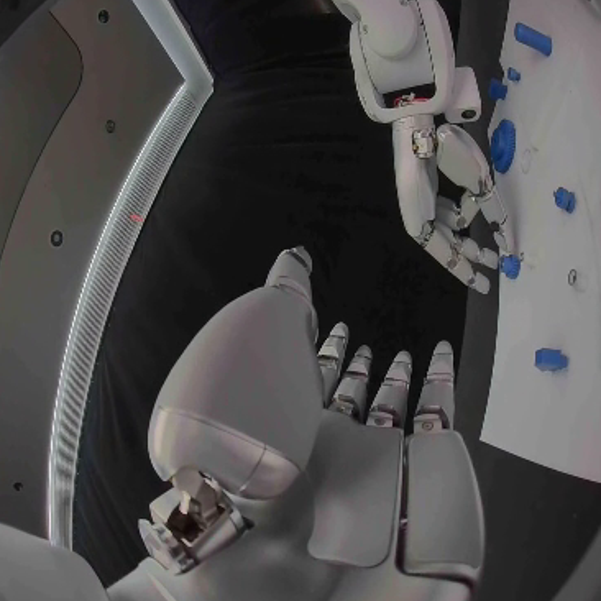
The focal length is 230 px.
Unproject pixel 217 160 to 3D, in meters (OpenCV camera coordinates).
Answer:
(-0.442, -0.601, 1.062)

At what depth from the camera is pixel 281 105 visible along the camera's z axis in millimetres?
1012

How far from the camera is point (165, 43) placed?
94.4cm

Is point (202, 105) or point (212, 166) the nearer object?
point (212, 166)

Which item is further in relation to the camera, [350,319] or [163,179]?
[163,179]

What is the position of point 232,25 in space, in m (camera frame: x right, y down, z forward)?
(-0.425, -1.436, 0.981)

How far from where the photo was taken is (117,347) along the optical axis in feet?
3.188

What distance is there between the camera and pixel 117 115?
868 mm

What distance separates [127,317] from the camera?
3.266 ft

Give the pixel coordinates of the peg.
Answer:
(511, 266)

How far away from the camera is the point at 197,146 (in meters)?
1.188

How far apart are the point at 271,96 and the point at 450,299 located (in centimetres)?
121.9

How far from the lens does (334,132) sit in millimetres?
840

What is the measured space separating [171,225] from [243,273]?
1.924 ft

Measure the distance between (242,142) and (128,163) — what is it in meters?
0.744

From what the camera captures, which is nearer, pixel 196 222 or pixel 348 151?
pixel 348 151

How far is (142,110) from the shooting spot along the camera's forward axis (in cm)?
98.9

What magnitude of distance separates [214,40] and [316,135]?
116.0 cm
